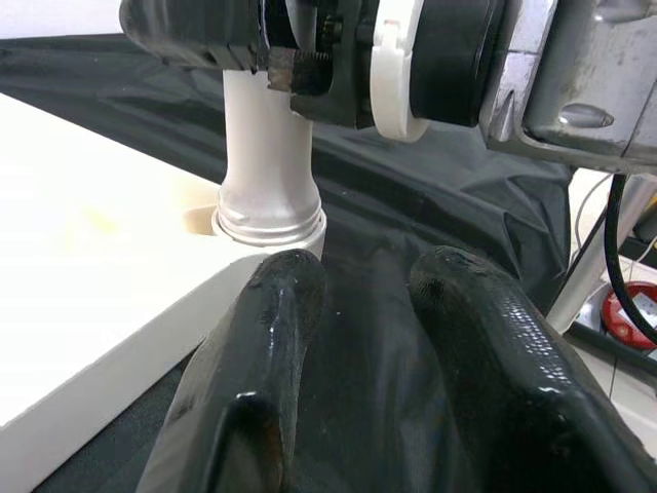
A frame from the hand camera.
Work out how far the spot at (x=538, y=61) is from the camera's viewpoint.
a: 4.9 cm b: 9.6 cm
b

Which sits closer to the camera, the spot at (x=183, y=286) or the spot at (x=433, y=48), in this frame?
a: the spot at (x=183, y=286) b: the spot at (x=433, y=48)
b

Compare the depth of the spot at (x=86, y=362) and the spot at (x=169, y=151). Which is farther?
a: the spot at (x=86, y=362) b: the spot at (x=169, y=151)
b

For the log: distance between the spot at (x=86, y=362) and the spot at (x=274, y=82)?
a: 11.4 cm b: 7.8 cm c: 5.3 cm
a

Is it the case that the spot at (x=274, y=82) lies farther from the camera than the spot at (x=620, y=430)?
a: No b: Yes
b

